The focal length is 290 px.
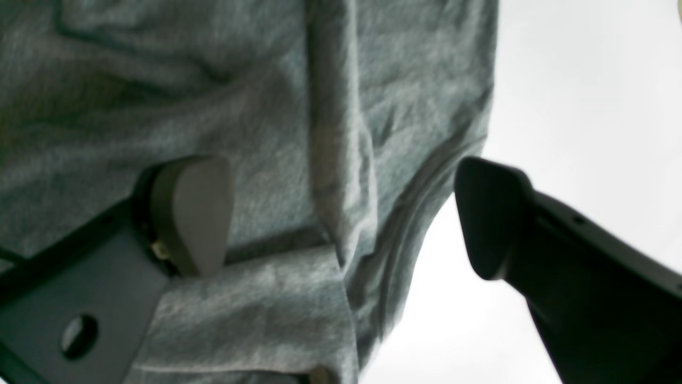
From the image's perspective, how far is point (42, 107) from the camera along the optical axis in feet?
0.51

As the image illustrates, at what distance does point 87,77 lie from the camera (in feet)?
0.52

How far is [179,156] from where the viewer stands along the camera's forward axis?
172mm

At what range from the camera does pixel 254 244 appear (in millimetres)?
190

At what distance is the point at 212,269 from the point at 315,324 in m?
0.12

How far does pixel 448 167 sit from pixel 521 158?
79mm

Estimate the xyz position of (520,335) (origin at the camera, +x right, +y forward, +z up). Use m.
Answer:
(0.170, 0.274, -0.135)

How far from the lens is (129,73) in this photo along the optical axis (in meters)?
0.16

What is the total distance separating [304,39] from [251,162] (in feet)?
0.28

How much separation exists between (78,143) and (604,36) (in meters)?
0.40

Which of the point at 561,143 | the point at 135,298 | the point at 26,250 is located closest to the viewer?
the point at 135,298

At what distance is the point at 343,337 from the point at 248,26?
0.20 meters

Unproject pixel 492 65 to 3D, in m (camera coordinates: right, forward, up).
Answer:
(0.115, 0.222, 0.097)

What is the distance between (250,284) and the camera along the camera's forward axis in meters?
0.18

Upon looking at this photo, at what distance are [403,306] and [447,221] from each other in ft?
0.25

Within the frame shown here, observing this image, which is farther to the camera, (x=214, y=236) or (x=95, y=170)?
(x=95, y=170)

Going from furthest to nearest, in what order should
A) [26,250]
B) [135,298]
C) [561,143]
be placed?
[561,143]
[26,250]
[135,298]

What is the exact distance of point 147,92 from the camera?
0.544 ft

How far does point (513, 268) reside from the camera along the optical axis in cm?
7.1

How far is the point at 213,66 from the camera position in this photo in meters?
0.17

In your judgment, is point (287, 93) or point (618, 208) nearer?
point (287, 93)

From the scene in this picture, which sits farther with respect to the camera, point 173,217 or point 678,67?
point 678,67

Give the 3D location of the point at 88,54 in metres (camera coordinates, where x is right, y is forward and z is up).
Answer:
(-0.137, 0.156, 0.075)
